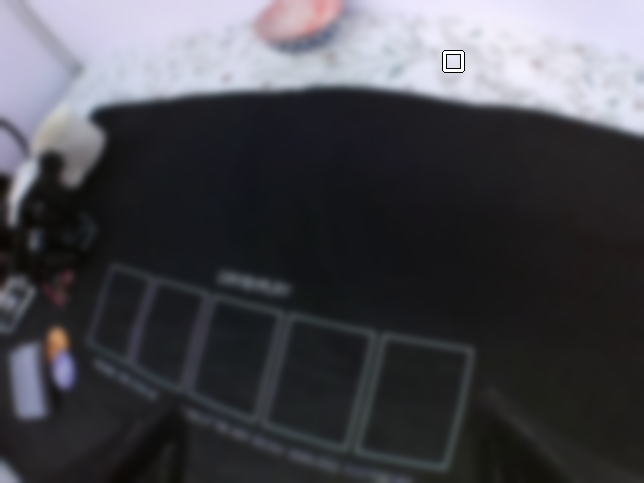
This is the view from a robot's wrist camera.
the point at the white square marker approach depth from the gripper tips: 0.338m.
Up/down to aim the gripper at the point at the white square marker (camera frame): Up.
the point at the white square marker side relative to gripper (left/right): Right.
